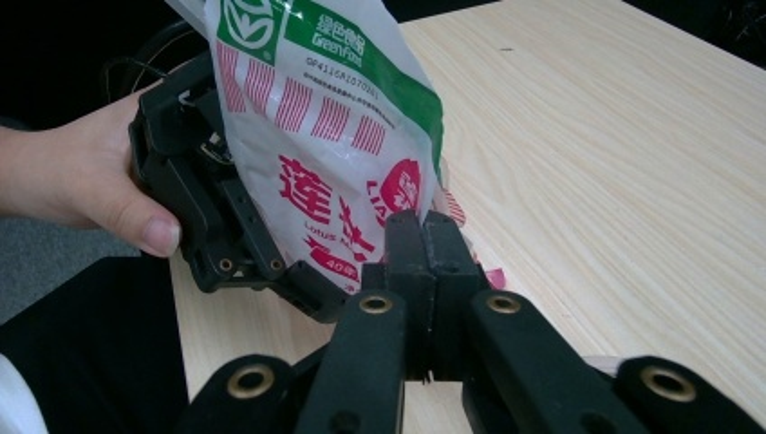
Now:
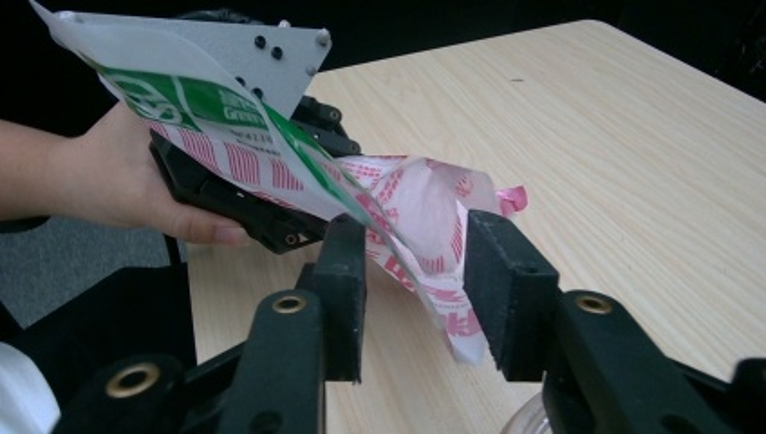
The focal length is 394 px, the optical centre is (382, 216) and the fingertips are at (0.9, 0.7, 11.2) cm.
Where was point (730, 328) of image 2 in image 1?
[727, 295]
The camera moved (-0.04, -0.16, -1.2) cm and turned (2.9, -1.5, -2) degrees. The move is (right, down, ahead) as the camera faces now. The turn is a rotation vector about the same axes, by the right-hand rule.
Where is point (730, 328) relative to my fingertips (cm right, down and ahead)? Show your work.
Match in image 1: (727, 295)
Lens distortion: small
Without the rotation = (727, 295) rotated by (-2.9, 1.5, 2) degrees = (747, 331)
Parallax in x = 747 - 730 = 17 px
Pixels from centre = 747 - 382 = 365 px
Depth = (focal length * move right - pixels from centre * move ahead) / parallax = (394 * (-0.04) - 365 * (-1.2)) / 17 = (-15.76 - (-438)) / 17 = 422.24 / 17 = 24.8 cm
Right of the camera: about 22.2 cm
Down from the camera: about 7.1 cm
From the fingertips = (right, down, depth) - fingertips = (22.2, 7.1, 24.8) - (0.9, 0.7, 11.2) = (21.3, 6.4, 13.6) cm
Between the fingers? no
